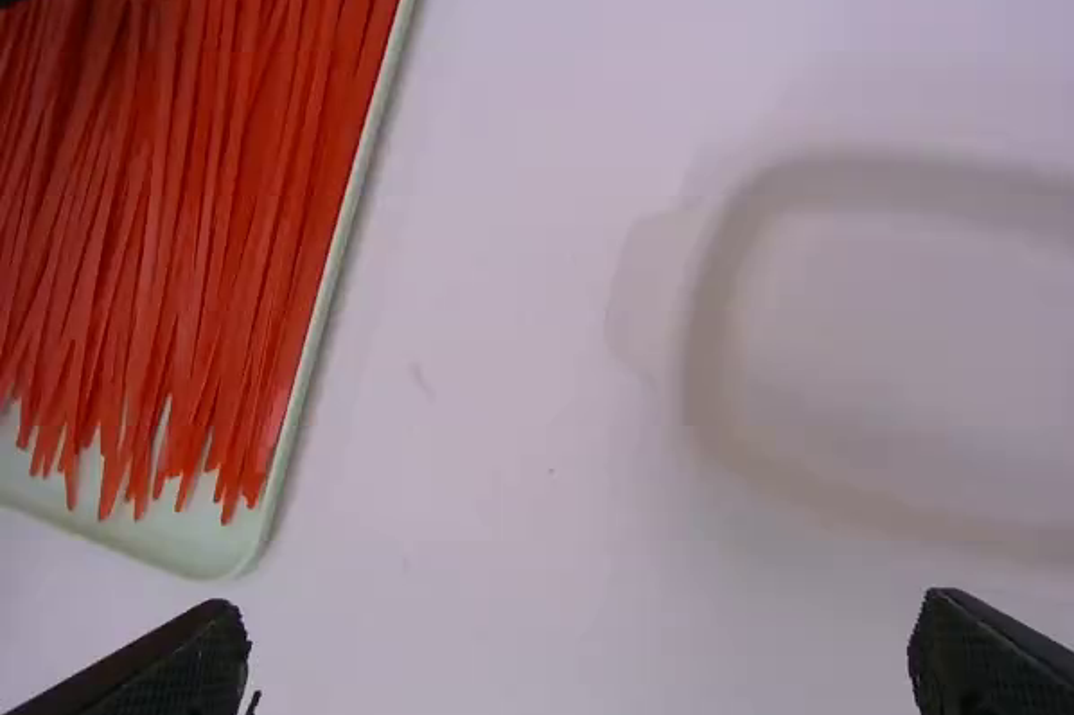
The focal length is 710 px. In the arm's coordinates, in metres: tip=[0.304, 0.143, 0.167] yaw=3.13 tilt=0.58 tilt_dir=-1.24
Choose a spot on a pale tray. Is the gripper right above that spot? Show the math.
Pale tray: pixel (189, 547)
Spot straight below the gripper: (690, 503)
Offset right in the image ≈ -0.241 m
Offset up in the image ≈ -0.023 m
Image right, in the arm's axes = (cos(yaw), sin(yaw)) = (cos(3.13), sin(3.13)) = (-1.000, 0.012)
Image up, in the arm's axes = (-sin(yaw), cos(yaw)) = (-0.012, -1.000)
Move = offset right * image right + offset up * image up = -0.241 * (-1.000, 0.012) + (-0.023) * (-0.012, -1.000) = (0.241, 0.020) m
Goal = tip + move = (0.304, 0.143) + (0.241, 0.020) = (0.545, 0.163) m
Distance to move = sqrt(0.241^2 + 0.020^2) = 0.242 m
Lined up (within 0.02 m)? 0.242 >= 0.02, so no
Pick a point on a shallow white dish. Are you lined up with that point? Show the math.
Shallow white dish: pixel (915, 351)
Spot straight below the gripper: (690, 503)
Offset right in the image ≈ 0.089 m
Offset up in the image ≈ 0.059 m
Image right, in the arm's axes = (cos(yaw), sin(yaw)) = (cos(3.13), sin(3.13)) = (-1.000, 0.012)
Image up, in the arm's axes = (-sin(yaw), cos(yaw)) = (-0.012, -1.000)
Move = offset right * image right + offset up * image up = 0.089 * (-1.000, 0.012) + 0.059 * (-0.012, -1.000) = (-0.090, -0.058) m
Goal = tip + move = (0.304, 0.143) + (-0.090, -0.058) = (0.214, 0.085) m
Distance to move = sqrt((-0.090)^2 + (-0.058)^2) = 0.107 m
Lined up (within 0.02 m)? 0.107 >= 0.02, so no
